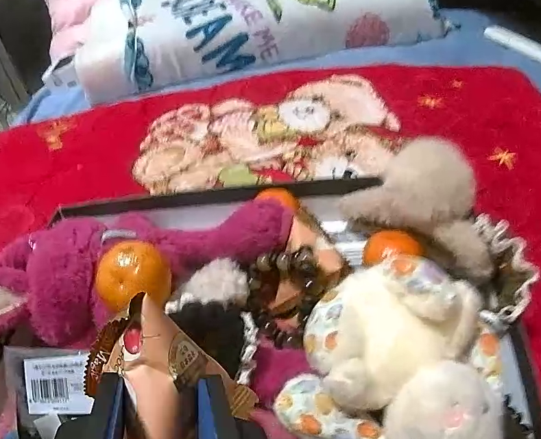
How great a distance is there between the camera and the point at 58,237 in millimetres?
240

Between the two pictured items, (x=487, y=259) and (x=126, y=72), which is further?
(x=126, y=72)

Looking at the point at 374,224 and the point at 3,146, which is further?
the point at 3,146

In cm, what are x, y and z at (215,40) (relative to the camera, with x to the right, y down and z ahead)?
(-6.8, -27.0, 59.5)

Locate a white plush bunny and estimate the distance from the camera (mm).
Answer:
[408,356], 162 mm

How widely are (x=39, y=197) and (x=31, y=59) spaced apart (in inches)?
35.28

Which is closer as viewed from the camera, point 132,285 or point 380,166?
point 132,285

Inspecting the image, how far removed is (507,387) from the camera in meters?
0.190

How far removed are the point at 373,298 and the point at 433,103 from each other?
351 millimetres

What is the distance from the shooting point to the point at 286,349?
0.209 metres

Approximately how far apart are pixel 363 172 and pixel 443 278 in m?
0.217

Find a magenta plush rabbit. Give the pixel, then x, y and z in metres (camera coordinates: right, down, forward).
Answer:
[51, 279], at (-0.125, 0.033, 0.218)

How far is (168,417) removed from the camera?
10.0 centimetres

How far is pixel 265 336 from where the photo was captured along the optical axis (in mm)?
239

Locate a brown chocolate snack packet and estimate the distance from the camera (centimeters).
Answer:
[162,383], 10.5 centimeters

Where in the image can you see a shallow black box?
(526,370)

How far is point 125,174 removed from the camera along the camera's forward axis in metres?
0.420

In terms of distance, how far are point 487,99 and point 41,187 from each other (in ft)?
1.749

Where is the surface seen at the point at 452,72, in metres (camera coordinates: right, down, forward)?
(0.252, -0.198, 0.508)

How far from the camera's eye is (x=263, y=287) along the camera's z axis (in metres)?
0.257

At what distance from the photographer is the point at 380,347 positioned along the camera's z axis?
16.5 cm
